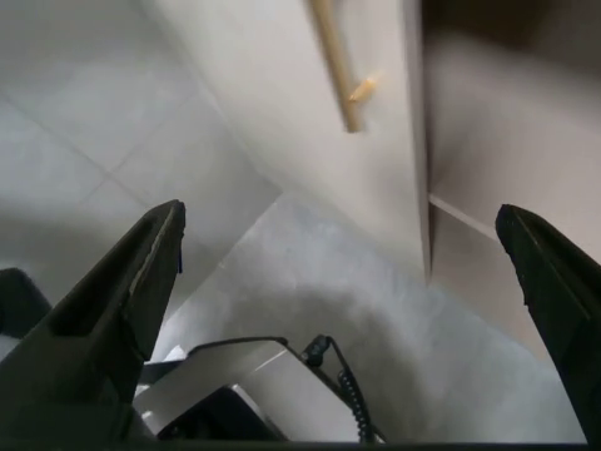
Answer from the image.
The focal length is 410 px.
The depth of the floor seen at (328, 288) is 87 cm.
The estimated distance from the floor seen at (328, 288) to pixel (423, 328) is 21 cm.
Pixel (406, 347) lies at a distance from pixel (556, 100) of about 51 cm.
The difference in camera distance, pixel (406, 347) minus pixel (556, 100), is 33 cm.
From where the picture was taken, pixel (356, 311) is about 83 cm away.
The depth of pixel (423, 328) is 78 cm.
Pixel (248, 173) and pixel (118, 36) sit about 37 cm from each other.
